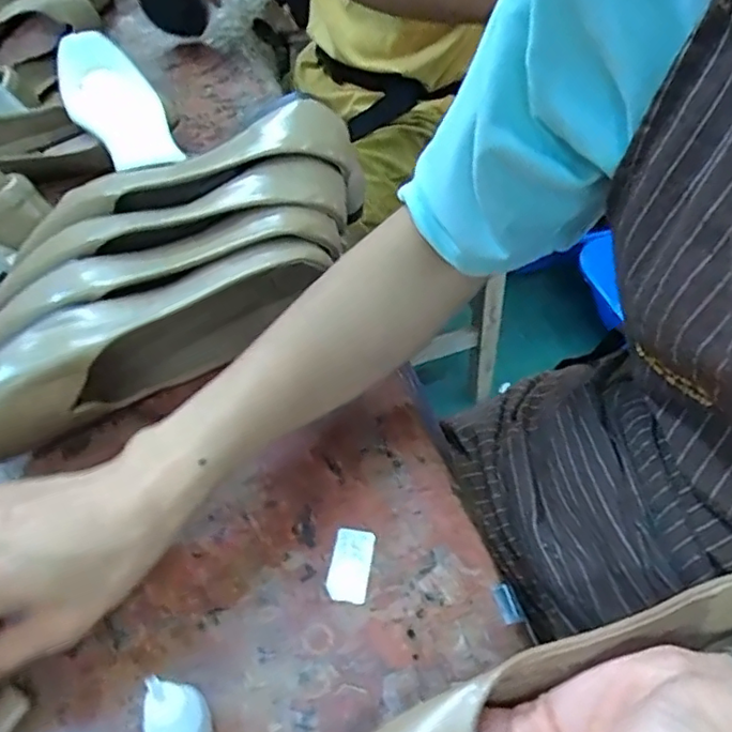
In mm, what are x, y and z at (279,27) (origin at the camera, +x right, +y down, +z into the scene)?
(-133, -525, 959)

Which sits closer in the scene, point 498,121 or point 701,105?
point 701,105

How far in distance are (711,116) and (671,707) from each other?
19.8 cm

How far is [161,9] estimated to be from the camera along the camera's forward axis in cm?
73.1

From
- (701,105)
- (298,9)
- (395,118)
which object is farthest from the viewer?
(298,9)

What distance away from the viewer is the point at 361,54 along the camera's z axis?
30.38 inches

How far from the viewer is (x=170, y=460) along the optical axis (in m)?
0.291

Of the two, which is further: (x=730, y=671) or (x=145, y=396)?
(x=145, y=396)

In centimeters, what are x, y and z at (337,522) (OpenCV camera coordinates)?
(-1.6, 8.9, 34.9)

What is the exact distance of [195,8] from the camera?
0.794 metres

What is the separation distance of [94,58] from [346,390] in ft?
1.588

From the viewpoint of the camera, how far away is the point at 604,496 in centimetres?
36.5

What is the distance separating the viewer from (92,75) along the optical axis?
2.016 ft

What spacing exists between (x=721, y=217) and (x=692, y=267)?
0.020 meters

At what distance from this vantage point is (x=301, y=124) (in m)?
0.445

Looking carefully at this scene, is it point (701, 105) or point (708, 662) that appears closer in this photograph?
point (701, 105)

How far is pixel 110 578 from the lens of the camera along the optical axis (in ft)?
0.879

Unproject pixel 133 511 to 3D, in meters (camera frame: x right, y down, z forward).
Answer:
(-0.103, 0.064, 0.274)

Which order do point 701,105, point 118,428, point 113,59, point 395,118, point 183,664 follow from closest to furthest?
point 701,105 → point 183,664 → point 118,428 → point 113,59 → point 395,118

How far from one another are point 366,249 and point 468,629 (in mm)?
208

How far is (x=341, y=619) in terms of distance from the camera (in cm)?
31.2

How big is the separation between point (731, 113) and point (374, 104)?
2.135ft

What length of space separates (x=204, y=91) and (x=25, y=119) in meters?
0.215
